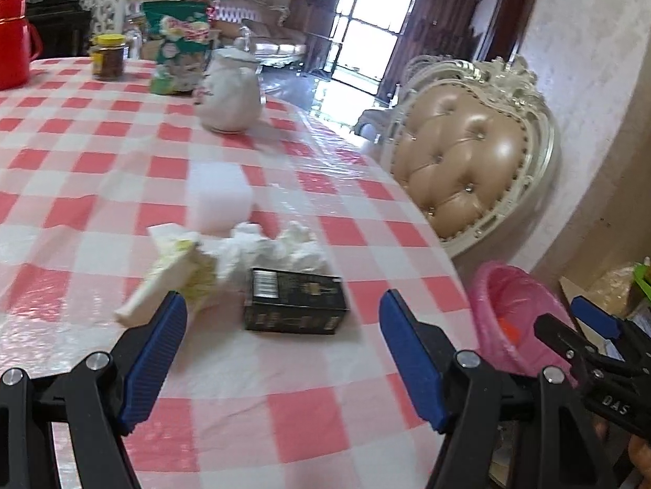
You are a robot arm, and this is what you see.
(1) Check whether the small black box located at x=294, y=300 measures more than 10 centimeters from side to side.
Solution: nope
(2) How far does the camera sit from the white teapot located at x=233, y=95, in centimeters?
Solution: approx. 50 centimeters
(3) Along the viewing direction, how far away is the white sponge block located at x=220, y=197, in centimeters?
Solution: approx. 33 centimeters
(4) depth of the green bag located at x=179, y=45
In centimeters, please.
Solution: approx. 59 centimeters
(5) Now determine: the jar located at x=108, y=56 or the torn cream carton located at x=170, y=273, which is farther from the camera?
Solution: the jar
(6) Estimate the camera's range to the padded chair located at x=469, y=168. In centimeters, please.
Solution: approx. 64 centimeters
